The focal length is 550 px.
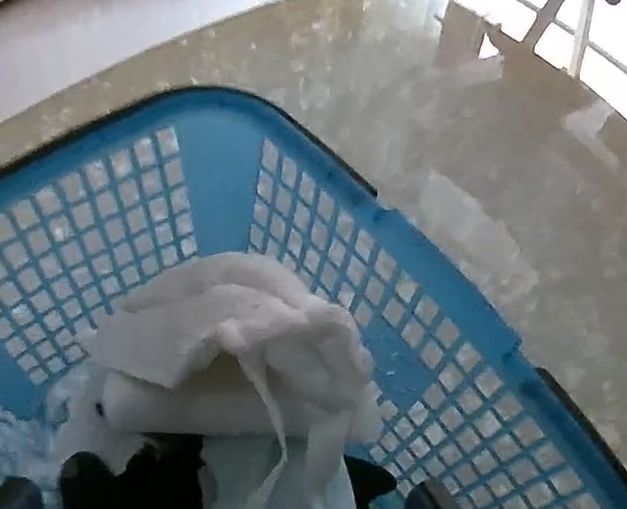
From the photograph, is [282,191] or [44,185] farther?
[282,191]

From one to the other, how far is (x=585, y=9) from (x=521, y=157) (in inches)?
23.05

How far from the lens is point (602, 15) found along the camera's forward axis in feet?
4.770

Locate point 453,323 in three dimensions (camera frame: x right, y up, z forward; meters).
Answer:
(0.046, -0.021, 0.173)

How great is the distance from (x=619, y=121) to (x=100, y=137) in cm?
49.9

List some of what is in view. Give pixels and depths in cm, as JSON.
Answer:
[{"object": "blue plastic laundry basket", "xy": [69, 237], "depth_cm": 21.4}, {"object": "fluffy white cloth", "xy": [257, 326], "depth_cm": 13.1}]

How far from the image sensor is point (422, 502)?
0.327 ft

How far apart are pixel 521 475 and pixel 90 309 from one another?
0.203m

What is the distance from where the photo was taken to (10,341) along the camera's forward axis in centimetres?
21.5

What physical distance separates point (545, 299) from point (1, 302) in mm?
314

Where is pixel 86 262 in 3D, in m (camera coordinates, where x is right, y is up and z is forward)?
(-0.100, -0.002, 0.228)

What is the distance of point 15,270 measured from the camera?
0.659 feet

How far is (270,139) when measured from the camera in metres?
0.209

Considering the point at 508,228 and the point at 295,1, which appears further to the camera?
the point at 295,1

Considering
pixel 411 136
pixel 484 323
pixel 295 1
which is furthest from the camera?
pixel 295 1

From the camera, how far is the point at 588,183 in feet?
1.359

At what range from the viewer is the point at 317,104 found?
1.371 ft

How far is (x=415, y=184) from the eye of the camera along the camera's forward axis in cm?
37.9
